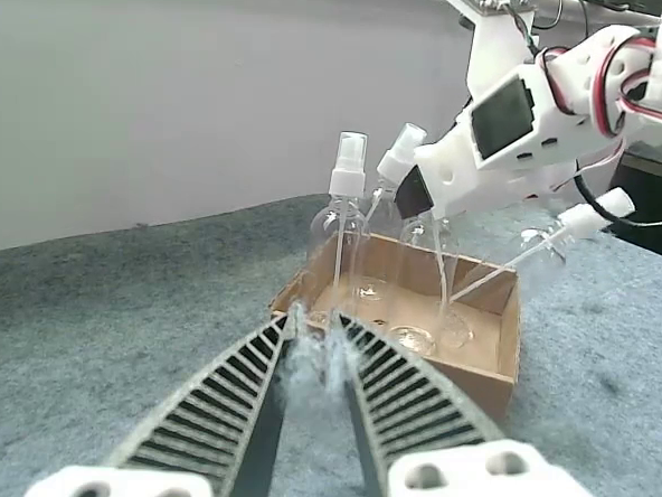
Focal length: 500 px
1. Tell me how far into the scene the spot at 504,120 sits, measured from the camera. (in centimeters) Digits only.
22.2
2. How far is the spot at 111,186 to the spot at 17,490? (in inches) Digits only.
11.3
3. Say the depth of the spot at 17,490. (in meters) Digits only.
0.239
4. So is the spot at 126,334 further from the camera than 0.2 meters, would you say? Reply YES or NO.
YES
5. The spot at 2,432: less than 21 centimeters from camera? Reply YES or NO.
NO
